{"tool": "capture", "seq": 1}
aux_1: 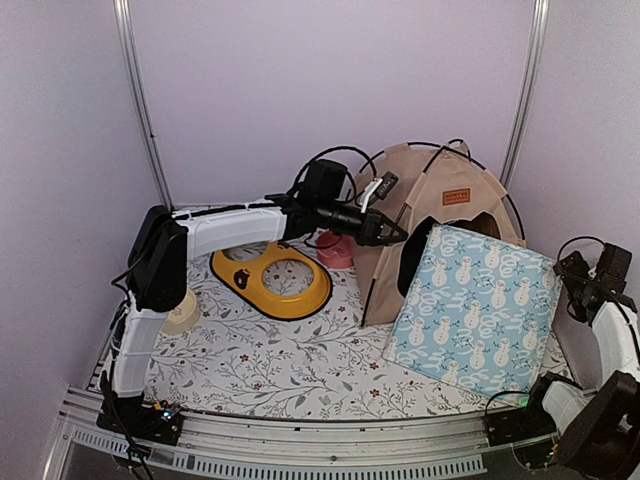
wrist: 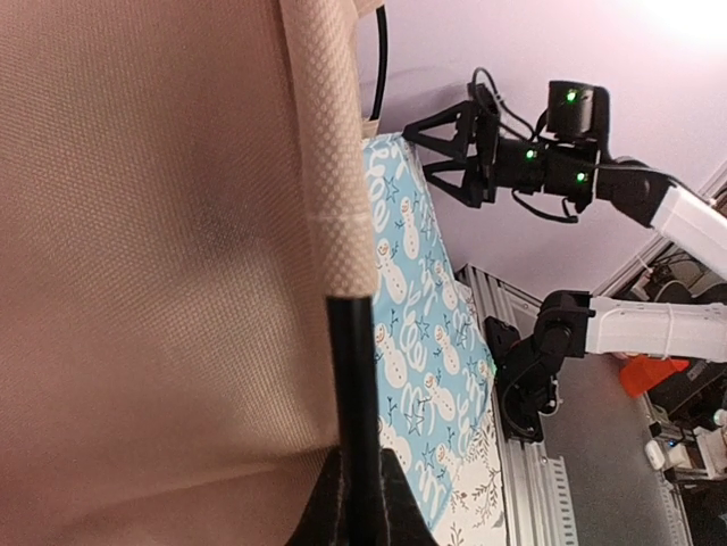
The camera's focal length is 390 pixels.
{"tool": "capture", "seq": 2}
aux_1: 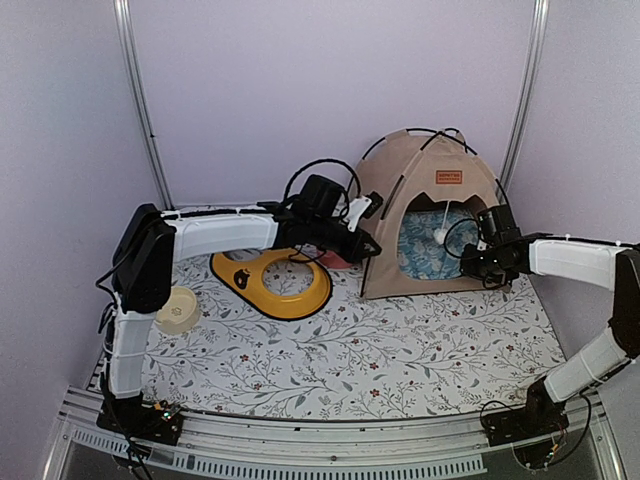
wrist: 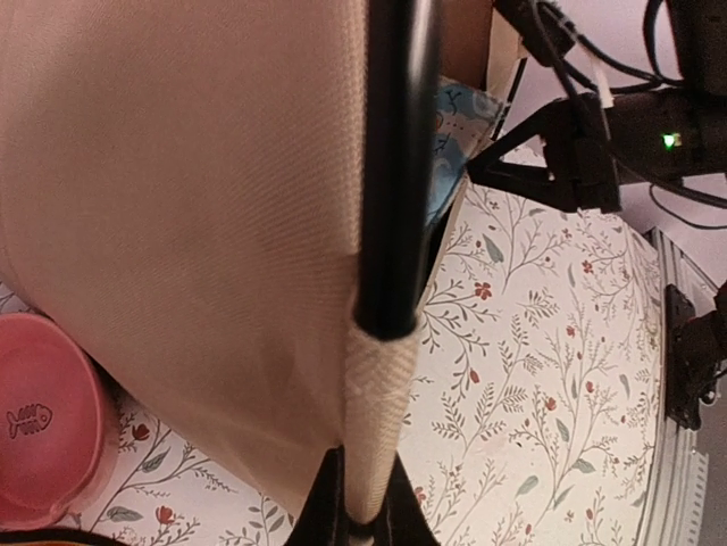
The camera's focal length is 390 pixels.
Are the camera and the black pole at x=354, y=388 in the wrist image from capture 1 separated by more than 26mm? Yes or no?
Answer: yes
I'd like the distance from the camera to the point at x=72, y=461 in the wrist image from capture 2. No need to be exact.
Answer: 165mm
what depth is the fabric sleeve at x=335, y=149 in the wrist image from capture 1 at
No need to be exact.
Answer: 53mm
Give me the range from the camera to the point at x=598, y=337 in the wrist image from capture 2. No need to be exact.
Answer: 339mm
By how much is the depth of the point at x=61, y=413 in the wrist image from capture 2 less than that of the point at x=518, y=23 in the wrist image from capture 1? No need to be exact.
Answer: 212mm
